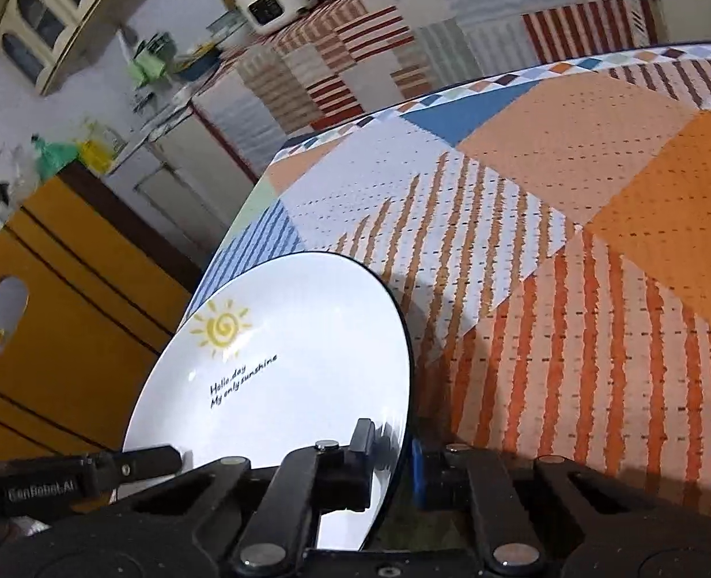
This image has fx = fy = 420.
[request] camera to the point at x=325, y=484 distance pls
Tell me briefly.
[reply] Close to 9.2 centimeters.
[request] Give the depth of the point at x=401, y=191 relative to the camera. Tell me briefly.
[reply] That's 28.2 centimeters.
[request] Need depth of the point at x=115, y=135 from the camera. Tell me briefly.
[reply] Approximately 193.6 centimeters.
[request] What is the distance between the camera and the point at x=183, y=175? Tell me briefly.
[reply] 166.2 centimeters or so.
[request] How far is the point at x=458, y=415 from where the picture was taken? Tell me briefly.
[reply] 16.5 centimeters or so.
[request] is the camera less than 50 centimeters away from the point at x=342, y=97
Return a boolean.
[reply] false
